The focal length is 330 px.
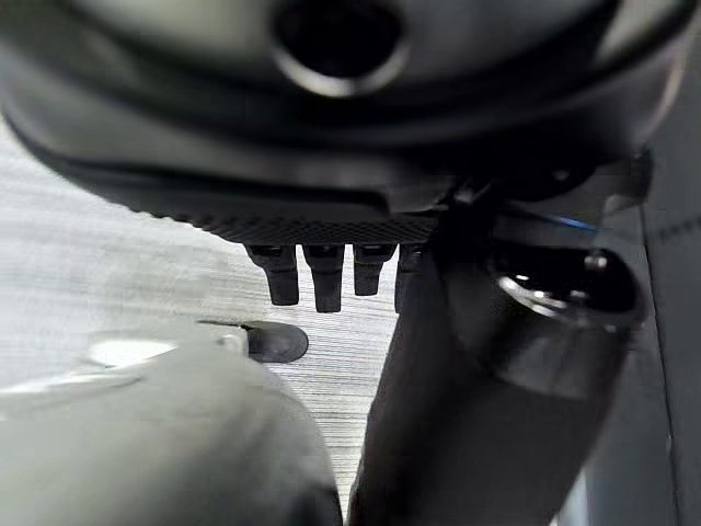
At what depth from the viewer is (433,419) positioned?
2.77 inches

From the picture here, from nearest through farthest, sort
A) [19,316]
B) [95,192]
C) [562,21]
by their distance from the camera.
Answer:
1. [562,21]
2. [95,192]
3. [19,316]

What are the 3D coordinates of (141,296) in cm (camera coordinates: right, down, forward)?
(-33.3, 2.9, 49.0)

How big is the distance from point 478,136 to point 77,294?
0.597 meters

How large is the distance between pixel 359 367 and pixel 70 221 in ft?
1.602

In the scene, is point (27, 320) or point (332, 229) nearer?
point (332, 229)

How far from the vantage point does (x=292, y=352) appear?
0.540 metres

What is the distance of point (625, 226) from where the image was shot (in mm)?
608

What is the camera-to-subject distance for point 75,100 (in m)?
0.049

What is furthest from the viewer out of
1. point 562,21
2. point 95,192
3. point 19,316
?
point 19,316

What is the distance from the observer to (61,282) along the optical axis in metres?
0.463

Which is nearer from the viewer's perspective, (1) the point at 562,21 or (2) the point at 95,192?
(1) the point at 562,21

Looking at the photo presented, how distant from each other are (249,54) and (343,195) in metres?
0.027

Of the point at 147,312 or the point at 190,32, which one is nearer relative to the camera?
the point at 190,32

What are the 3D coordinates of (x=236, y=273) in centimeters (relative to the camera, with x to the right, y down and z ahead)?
(-21.1, -0.5, 53.2)

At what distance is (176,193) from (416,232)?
0.171ft

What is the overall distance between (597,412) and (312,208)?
0.220 ft

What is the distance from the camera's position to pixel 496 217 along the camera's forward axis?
0.062 m

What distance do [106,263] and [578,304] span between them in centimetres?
59.4

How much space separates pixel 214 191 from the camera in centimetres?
6.5

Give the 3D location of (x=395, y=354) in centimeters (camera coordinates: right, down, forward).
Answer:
(0.7, 1.9, 8.2)

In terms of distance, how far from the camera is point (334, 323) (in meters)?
0.576

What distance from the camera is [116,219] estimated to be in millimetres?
489
